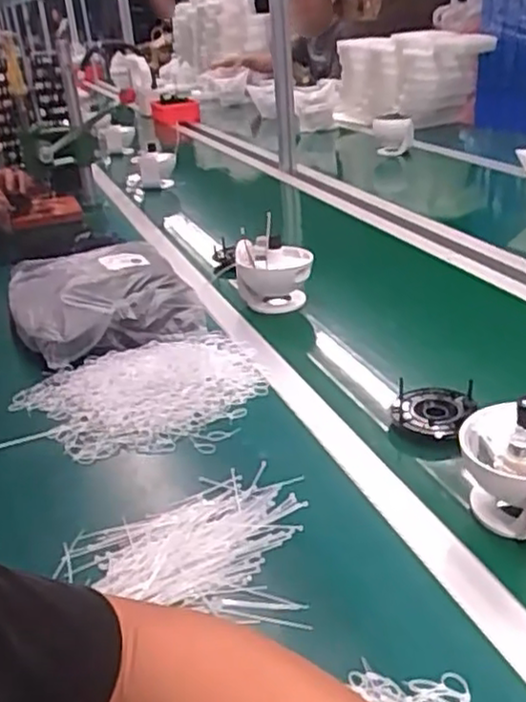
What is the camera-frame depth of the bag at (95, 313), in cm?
111.1
